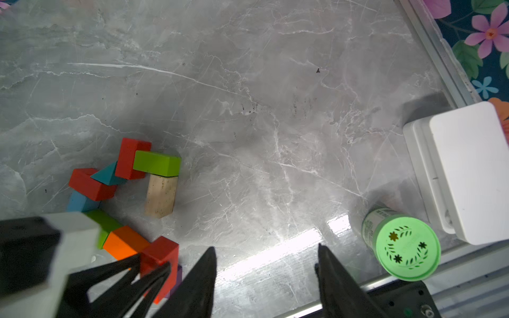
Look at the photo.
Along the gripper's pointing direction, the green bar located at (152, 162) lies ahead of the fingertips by 0.183 meters.
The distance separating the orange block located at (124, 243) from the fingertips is 0.298 meters.
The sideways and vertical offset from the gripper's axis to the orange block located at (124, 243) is 0.217 meters to the left and 0.156 meters down.
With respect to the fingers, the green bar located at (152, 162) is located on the left.
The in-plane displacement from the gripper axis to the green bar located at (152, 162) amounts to 0.170 meters to the left and 0.046 meters down.
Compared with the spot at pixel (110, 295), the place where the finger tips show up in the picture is higher.
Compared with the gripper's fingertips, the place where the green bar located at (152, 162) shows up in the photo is higher.
